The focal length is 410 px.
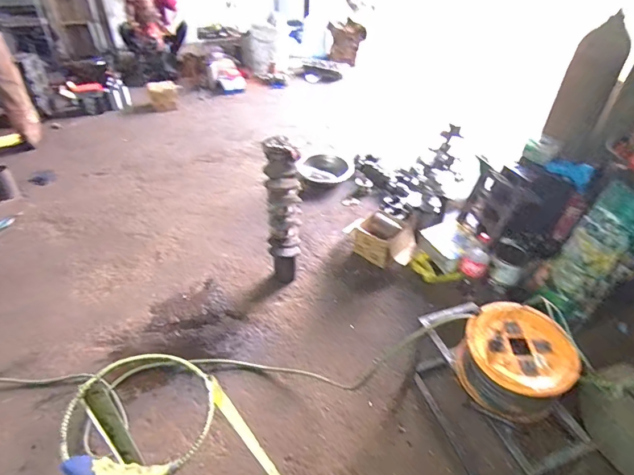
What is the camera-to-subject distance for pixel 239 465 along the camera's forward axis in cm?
143.1

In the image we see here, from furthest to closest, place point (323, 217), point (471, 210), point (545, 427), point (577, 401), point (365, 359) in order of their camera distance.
point (323, 217) > point (471, 210) > point (365, 359) > point (577, 401) > point (545, 427)

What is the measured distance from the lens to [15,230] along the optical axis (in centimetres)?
205.2

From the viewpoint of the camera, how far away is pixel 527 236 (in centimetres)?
213.3

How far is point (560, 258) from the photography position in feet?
5.711

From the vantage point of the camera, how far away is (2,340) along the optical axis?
1645 millimetres

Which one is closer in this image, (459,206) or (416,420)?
(416,420)

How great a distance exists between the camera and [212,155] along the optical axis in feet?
9.114

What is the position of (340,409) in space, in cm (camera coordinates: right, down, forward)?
(8.5, 63.3, 152.0)

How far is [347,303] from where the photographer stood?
1902 mm

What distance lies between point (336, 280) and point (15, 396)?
4.485 ft

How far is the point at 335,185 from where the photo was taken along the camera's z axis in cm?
250.8

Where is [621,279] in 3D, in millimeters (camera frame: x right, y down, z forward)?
(1173, 163, 1631)

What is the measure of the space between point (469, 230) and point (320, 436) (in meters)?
1.257

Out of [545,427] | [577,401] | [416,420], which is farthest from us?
[416,420]

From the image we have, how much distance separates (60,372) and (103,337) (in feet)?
0.669

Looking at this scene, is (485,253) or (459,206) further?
(459,206)

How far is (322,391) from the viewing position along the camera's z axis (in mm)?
1572

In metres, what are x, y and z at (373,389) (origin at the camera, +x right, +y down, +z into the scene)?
(0.212, 0.576, 1.568)

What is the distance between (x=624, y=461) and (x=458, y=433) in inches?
18.00

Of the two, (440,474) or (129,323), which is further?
(129,323)

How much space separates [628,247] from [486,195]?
24.67 inches

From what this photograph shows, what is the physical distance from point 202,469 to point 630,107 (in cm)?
228.3
